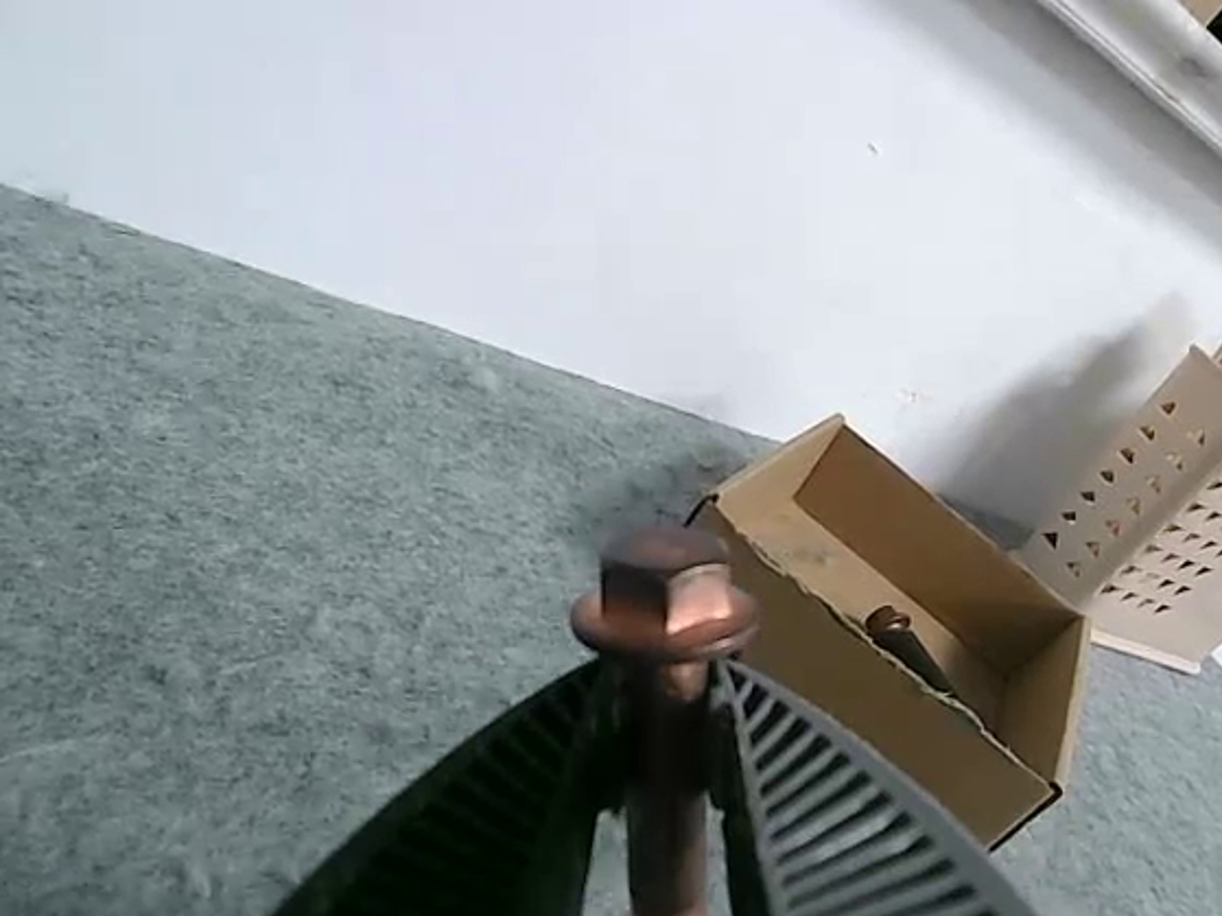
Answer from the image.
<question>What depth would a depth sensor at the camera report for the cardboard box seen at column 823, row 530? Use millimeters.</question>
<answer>Maybe 476 millimetres.</answer>
